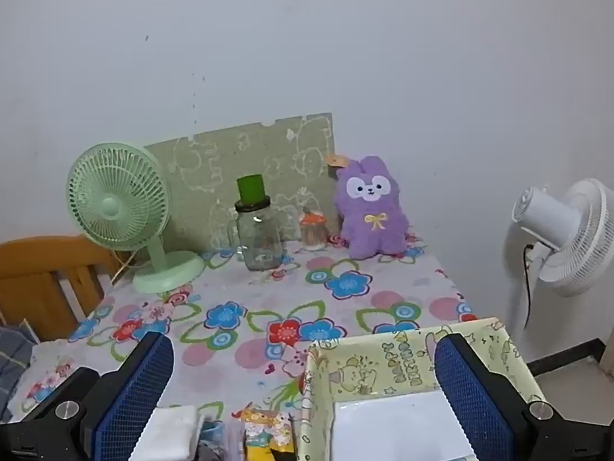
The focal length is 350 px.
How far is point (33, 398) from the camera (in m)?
0.391
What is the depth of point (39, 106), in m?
0.684
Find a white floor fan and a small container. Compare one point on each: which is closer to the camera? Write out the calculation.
White floor fan: pixel (578, 229), depth ≈ 60.2 cm
Small container: pixel (254, 224), depth ≈ 67.6 cm
Comparison: 60.2 < 67.6
Closer: white floor fan
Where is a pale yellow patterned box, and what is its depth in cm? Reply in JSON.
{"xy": [383, 365], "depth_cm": 32.9}
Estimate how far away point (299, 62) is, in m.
0.682
